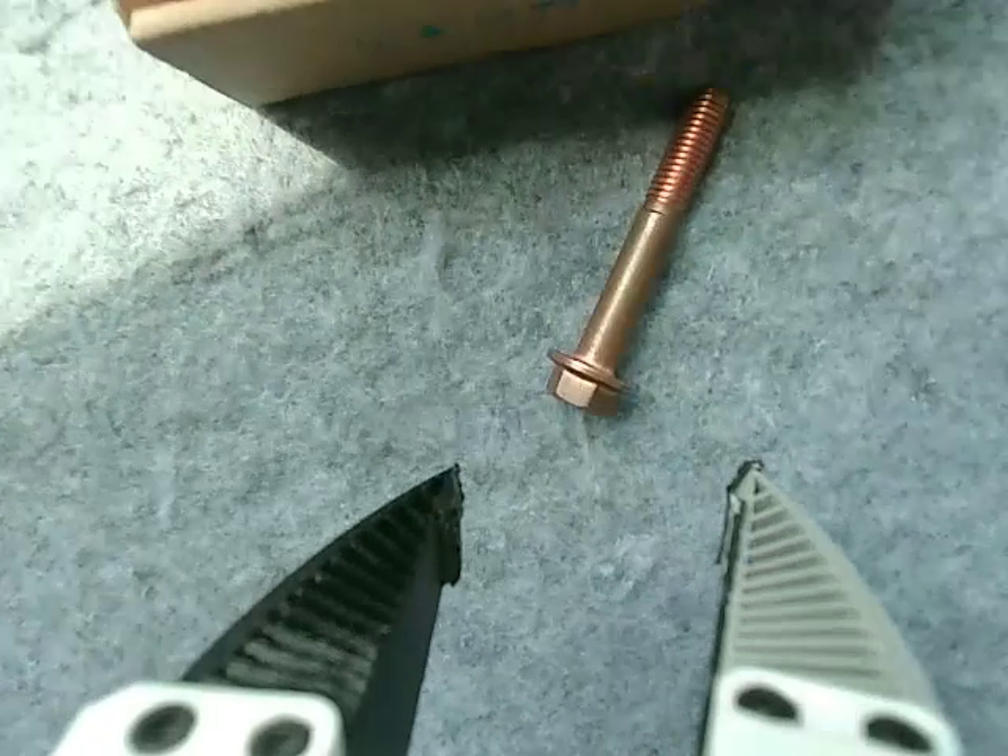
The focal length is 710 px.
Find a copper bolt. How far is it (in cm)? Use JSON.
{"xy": [638, 260], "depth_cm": 15.9}
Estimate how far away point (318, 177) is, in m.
0.165
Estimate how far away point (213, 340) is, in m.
0.170
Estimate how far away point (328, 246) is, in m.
0.167
